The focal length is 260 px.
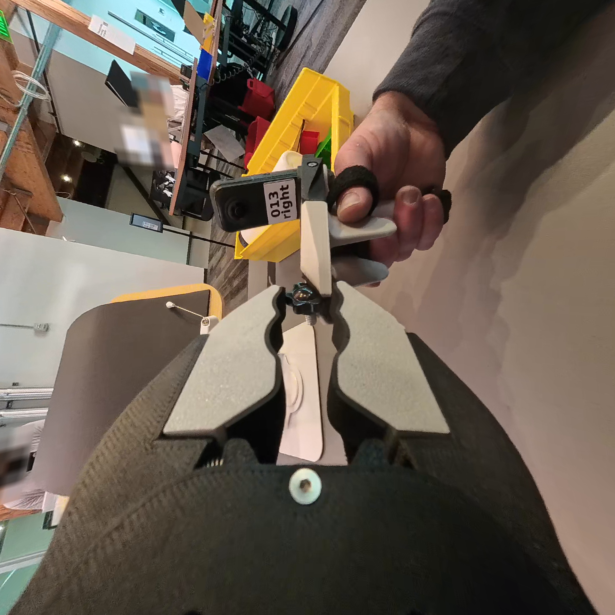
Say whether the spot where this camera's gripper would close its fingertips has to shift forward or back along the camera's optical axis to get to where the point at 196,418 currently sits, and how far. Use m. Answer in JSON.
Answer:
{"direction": "back", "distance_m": 0.078}

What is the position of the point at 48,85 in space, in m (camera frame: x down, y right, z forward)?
(-4.158, -4.849, 4.837)

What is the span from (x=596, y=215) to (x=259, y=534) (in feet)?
0.880

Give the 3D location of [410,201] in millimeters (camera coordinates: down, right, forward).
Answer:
(-77, 74, 186)

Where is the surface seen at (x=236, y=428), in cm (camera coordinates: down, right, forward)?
(3.0, -1.8, 6.4)

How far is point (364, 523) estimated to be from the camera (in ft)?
0.145

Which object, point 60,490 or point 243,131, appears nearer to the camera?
point 60,490

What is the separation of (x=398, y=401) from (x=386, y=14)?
58.4cm

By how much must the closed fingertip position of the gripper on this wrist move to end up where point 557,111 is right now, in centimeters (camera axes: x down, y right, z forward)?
(-14.4, 19.7, 6.1)

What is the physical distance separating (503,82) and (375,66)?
297mm

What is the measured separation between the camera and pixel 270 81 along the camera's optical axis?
10.434 feet

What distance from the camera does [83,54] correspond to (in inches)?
184.43

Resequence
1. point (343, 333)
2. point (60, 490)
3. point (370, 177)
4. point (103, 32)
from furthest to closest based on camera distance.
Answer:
point (103, 32)
point (60, 490)
point (370, 177)
point (343, 333)

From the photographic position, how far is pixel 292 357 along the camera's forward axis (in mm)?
495

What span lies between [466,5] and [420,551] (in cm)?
29.0

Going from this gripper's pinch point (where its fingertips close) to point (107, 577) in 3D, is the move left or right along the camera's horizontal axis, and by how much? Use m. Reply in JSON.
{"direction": "left", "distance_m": 0.030}

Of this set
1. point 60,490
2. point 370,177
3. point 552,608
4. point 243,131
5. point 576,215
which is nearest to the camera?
point 552,608

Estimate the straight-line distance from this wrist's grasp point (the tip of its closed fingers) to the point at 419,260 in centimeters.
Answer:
20.1

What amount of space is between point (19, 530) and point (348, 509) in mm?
6694

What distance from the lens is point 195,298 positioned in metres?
0.419

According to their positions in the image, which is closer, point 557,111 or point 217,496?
point 217,496

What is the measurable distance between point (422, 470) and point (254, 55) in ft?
14.514

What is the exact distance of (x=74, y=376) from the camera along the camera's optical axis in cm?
44.4

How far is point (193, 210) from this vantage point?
2.969 meters

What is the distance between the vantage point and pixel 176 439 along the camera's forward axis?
0.200 feet

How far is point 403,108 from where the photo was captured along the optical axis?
8.00 inches
